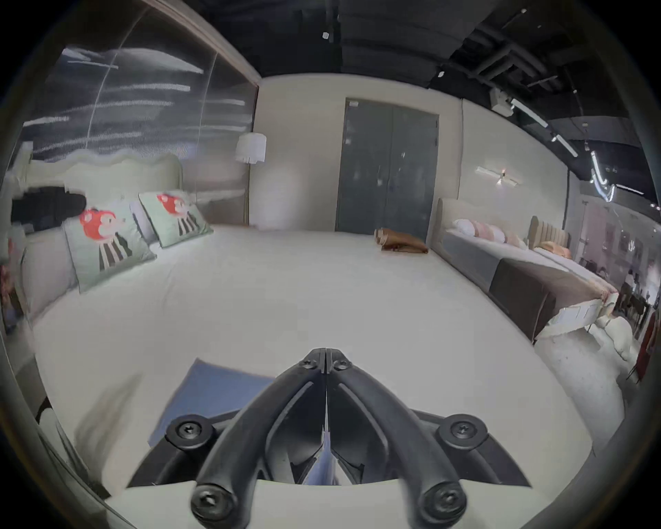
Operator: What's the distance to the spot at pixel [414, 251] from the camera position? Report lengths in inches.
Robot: 39.0 inches
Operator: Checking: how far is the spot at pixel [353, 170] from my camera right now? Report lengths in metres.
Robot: 2.565 metres
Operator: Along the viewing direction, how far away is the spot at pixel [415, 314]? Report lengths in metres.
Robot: 0.472 metres
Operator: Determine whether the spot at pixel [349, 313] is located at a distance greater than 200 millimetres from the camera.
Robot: yes
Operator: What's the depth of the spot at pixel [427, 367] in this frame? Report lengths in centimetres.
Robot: 30.3 centimetres
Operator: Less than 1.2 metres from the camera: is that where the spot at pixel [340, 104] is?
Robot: no
